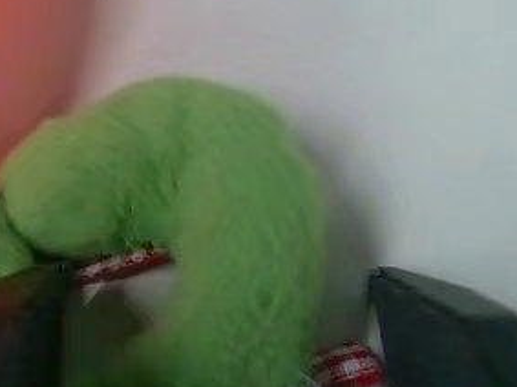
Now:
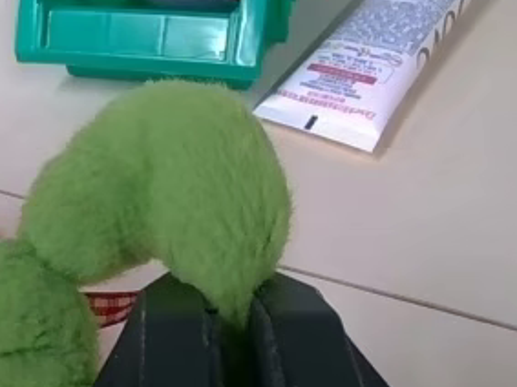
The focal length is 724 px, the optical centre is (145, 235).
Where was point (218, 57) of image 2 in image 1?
out of view
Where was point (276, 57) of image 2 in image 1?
out of view
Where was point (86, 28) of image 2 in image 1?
out of view
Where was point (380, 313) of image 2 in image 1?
out of view
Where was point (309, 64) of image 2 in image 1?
out of view
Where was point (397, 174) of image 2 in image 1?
out of view
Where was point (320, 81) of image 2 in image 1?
out of view
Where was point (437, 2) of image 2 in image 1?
out of view
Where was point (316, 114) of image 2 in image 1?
out of view
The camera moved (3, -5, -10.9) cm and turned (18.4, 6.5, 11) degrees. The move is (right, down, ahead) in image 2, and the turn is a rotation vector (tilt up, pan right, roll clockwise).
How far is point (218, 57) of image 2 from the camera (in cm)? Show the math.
Match in image 1: out of view, so can't triangulate
Depth ≈ 32.6 cm
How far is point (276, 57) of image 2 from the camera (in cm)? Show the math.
Match in image 1: out of view, so can't triangulate
Depth ≈ 36.6 cm
